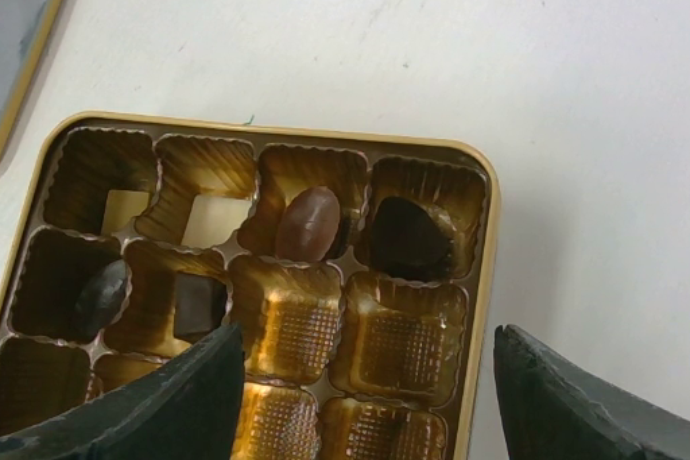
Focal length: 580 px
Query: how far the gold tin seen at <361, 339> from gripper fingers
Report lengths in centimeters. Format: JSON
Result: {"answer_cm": 9.1}
